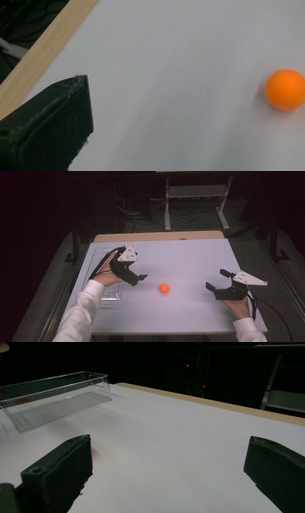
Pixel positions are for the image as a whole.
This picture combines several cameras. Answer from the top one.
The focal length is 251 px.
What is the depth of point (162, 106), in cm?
29.4
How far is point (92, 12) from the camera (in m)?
0.414
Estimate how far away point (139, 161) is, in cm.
26.7
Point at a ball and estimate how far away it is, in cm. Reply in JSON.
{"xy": [286, 89], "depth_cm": 23.0}
